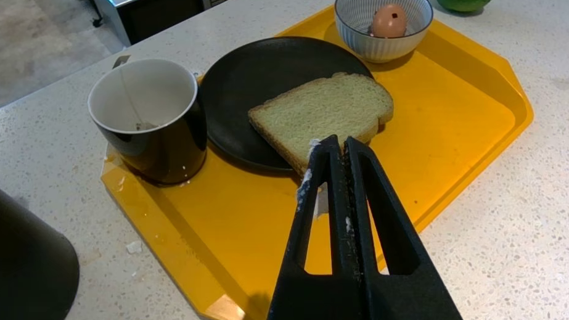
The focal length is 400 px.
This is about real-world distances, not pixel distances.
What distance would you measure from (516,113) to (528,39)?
0.15 m

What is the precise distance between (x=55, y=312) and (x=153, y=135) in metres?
0.16

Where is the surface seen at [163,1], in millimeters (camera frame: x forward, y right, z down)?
(1712, -503, -660)

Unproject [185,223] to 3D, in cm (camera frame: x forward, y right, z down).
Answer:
(37.8, -9.2, 5.9)

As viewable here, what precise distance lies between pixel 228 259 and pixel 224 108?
172 millimetres

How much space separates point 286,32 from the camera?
522 millimetres

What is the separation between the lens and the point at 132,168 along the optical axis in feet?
1.26

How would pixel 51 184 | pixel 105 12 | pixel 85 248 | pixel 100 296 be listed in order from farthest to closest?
1. pixel 105 12
2. pixel 51 184
3. pixel 85 248
4. pixel 100 296

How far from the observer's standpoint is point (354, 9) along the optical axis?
1.656 feet

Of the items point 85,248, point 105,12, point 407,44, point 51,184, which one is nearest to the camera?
point 85,248

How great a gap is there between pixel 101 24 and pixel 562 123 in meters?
2.05

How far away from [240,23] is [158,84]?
22.5cm

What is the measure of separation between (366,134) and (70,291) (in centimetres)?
29.7

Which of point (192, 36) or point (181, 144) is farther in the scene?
point (192, 36)

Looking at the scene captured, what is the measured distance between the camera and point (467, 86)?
478 millimetres

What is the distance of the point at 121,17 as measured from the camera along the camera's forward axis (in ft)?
5.38

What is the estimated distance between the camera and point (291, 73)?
485 millimetres

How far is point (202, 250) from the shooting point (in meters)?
0.35

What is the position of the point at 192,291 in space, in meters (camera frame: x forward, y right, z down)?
(0.313, -0.071, 0.102)

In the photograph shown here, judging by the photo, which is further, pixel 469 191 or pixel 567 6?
pixel 567 6

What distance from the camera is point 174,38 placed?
0.55 m

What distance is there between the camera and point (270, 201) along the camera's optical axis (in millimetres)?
391

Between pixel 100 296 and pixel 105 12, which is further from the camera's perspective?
pixel 105 12
